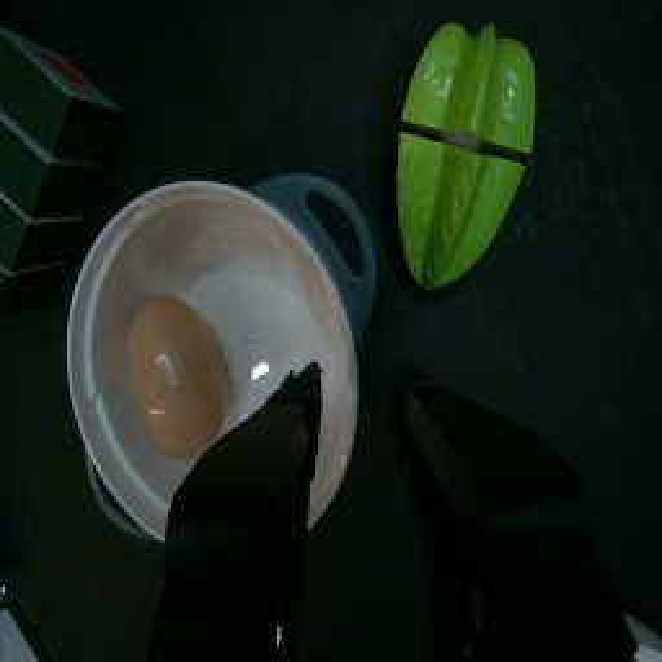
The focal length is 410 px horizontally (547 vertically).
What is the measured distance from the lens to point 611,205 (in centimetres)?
17.7

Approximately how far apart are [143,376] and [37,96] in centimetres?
9.1

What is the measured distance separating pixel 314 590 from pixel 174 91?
8.09 inches

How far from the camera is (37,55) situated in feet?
0.528

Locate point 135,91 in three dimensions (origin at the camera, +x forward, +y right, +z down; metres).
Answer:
(0.192, -0.094, -0.085)

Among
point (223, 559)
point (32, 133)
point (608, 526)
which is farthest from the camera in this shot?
point (608, 526)

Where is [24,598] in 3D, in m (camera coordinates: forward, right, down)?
(0.245, -0.188, 0.123)

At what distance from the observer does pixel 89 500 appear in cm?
23.0

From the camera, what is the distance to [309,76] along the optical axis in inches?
7.23

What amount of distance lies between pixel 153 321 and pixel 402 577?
158 mm

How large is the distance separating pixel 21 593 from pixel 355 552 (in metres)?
0.205

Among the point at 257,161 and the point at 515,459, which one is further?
the point at 257,161

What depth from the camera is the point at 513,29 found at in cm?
17.0

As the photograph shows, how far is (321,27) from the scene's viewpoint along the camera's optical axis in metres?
0.180

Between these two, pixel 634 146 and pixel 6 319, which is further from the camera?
pixel 6 319

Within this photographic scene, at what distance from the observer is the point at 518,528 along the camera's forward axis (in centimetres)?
7.1

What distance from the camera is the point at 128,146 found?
0.643 feet

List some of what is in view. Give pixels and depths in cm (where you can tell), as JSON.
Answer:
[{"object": "green starfruit", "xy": [469, 143]}, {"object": "white pot", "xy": [280, 301]}, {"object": "egg", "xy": [169, 363], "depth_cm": 16.4}]
